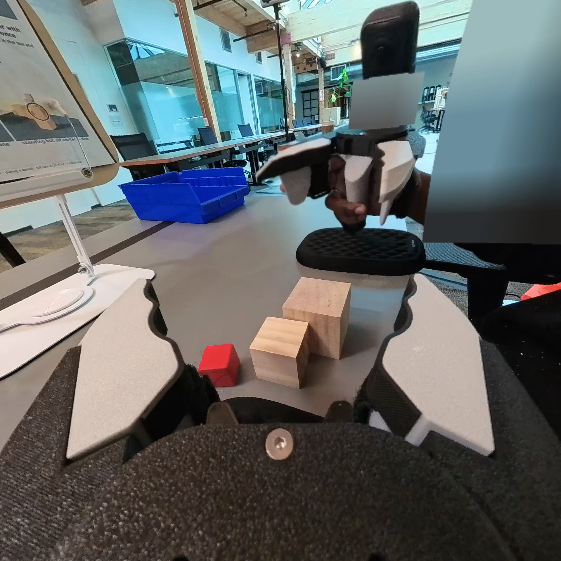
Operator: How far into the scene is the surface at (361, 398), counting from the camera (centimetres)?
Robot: 17.9 centimetres
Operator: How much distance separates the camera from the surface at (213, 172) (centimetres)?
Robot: 73.2 centimetres
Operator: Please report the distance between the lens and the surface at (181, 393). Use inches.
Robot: 2.8 inches
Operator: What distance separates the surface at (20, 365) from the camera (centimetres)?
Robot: 24.6 centimetres
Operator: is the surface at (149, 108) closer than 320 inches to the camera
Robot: yes
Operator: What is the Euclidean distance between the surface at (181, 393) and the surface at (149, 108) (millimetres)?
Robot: 6261 millimetres
